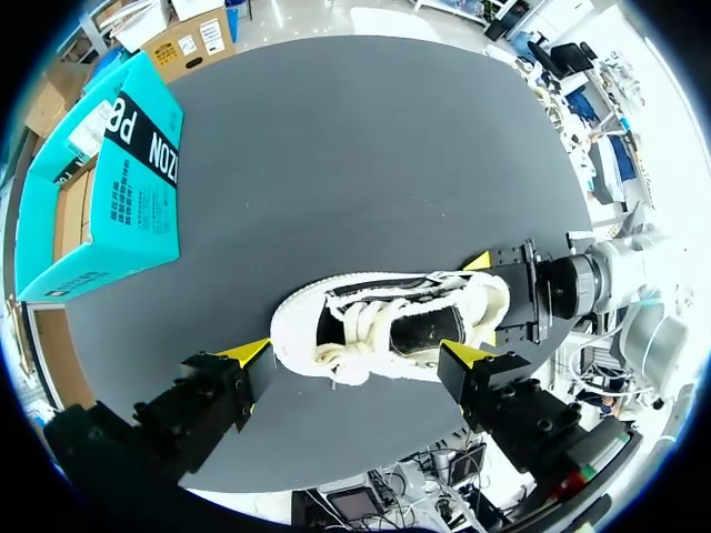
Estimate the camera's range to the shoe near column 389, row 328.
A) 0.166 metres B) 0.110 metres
A)
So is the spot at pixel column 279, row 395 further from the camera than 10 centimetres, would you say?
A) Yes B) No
A)
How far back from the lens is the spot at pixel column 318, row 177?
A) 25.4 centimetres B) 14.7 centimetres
A)
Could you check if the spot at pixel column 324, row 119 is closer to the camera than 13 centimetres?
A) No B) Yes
A)
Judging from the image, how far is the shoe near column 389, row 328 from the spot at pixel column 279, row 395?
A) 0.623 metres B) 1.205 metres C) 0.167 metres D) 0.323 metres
C)
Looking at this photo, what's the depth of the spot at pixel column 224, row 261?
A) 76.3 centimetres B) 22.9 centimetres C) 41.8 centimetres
B)
